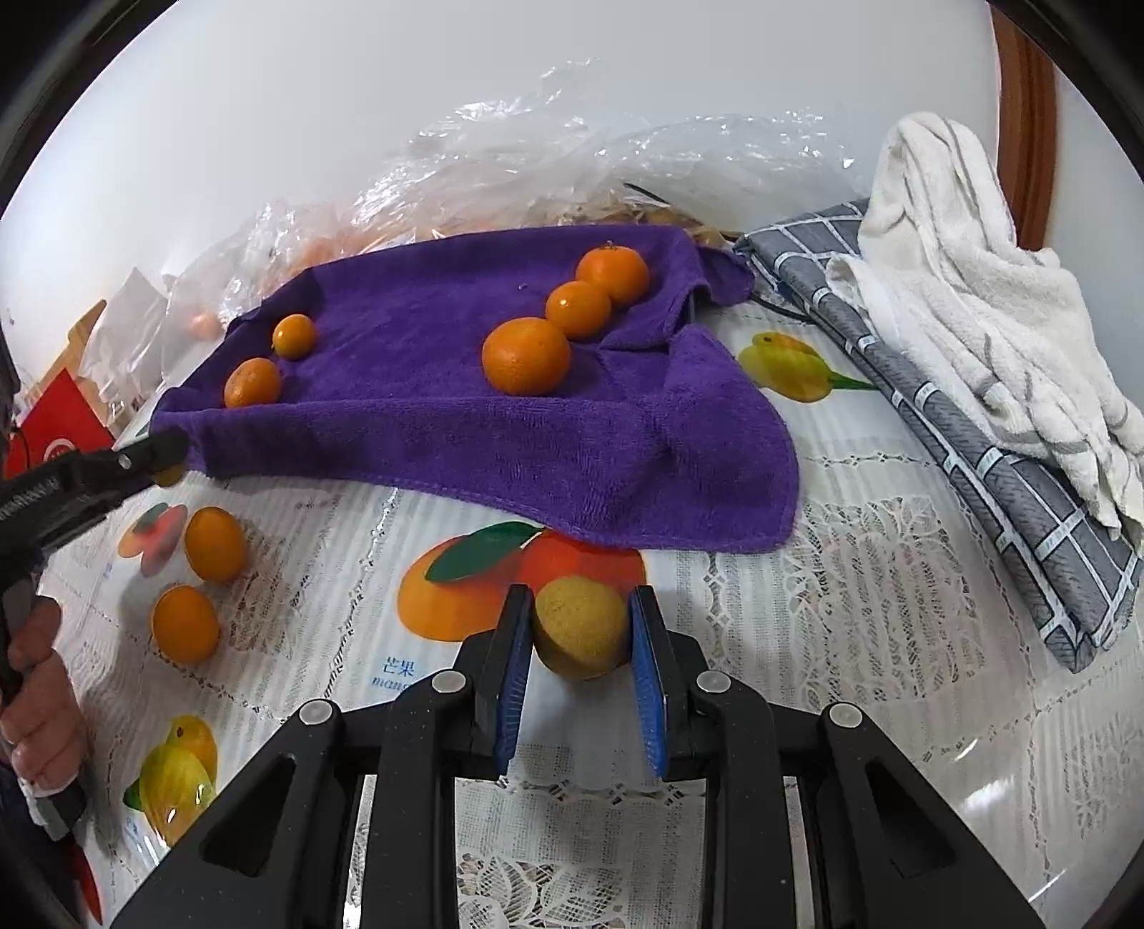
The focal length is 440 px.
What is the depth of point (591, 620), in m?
0.10
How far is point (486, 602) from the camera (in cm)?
13.5
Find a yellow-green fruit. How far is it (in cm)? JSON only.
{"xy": [581, 633], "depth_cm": 9.8}
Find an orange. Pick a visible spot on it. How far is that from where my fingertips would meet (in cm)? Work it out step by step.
Where the fingertips would meet: pixel (584, 608), depth ≈ 12.9 cm
Orange: pixel (526, 356), depth ≈ 17.7 cm
Ahead = object depth − fingertip depth = 17.7 − 12.9 = 4.8 cm
Right of the fingertips ≈ -2.4 cm
Down from the fingertips ≈ -9.1 cm
Straight-line distance = √(ahead² + right² + down²) = √(4.8² + (-2.4)² + (-9.1)²) = 10.6 cm
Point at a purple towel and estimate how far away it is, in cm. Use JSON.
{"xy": [657, 446], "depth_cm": 13.1}
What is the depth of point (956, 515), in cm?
13.3
